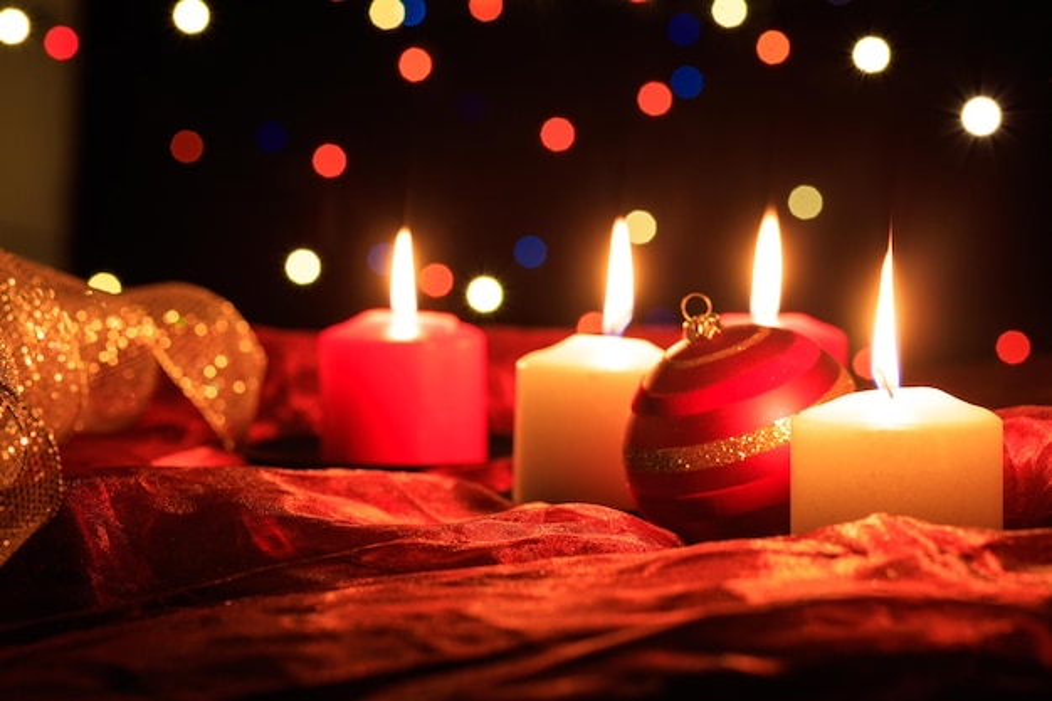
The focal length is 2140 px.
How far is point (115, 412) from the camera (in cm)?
79.4
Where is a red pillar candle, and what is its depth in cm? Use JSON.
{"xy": [402, 382], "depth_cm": 73.0}
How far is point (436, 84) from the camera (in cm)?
96.0
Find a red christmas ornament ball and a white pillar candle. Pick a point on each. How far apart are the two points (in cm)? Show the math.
Red christmas ornament ball: at (725, 429), depth ≈ 55.8 cm
White pillar candle: at (894, 448), depth ≈ 52.8 cm
Gap in the image plane ≈ 3.9 cm
Depth gap = 55.8 - 52.8 = 3.0 cm
Total distance = √(gap in the image plane² + depth gap²) = √(3.9² + 3.0²) = 4.9 cm
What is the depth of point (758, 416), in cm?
56.0
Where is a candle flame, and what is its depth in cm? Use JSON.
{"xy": [886, 332], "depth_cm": 56.2}
